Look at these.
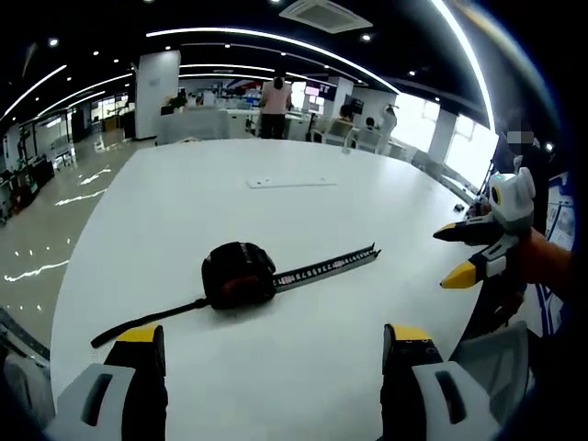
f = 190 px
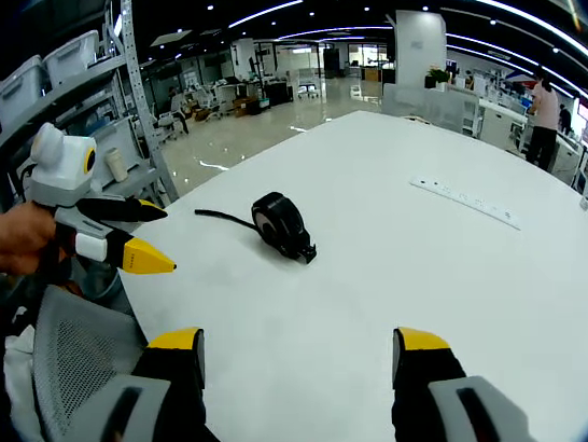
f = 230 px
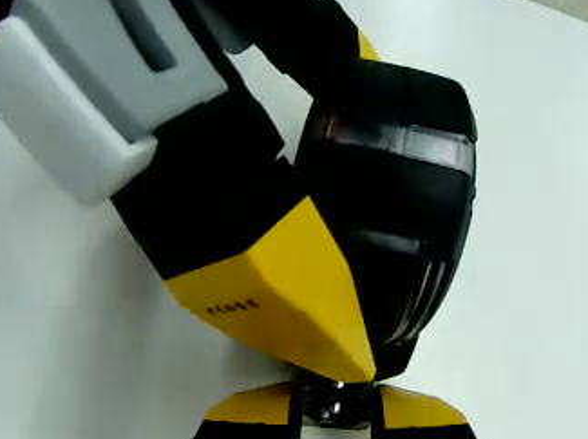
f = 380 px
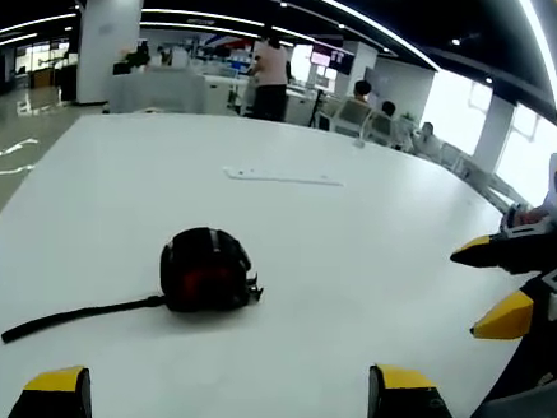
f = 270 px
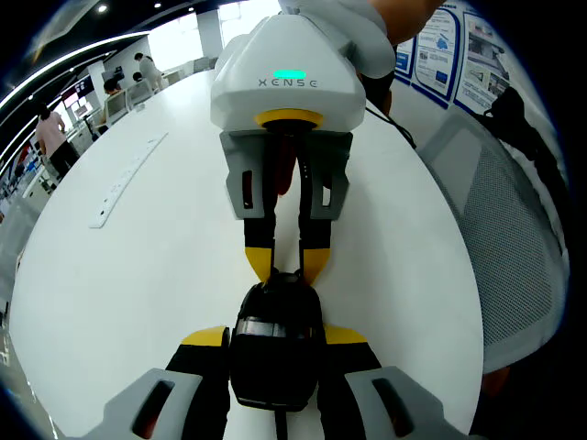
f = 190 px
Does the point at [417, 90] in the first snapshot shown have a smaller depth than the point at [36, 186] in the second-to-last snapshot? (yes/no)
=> no
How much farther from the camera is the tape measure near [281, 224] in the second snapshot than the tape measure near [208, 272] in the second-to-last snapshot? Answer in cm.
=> 8.2 cm
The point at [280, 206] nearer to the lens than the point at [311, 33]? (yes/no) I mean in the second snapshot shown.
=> yes
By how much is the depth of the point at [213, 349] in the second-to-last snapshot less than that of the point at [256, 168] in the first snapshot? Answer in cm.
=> 40.9 cm
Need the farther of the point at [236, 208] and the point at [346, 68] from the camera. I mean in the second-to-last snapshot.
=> the point at [346, 68]
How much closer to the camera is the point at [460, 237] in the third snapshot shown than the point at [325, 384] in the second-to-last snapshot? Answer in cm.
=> 14.8 cm
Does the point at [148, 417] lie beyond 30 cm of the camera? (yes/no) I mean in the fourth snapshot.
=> no
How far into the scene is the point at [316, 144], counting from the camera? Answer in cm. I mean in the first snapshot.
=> approximately 115.5 cm
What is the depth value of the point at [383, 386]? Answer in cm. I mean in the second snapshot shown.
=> approximately 18.7 cm
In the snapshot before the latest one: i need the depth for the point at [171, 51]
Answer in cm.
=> approximately 465.4 cm
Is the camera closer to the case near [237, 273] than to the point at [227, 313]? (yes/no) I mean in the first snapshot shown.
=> yes
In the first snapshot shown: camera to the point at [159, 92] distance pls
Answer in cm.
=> approximately 323.2 cm
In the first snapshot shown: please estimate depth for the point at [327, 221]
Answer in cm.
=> approximately 44.9 cm
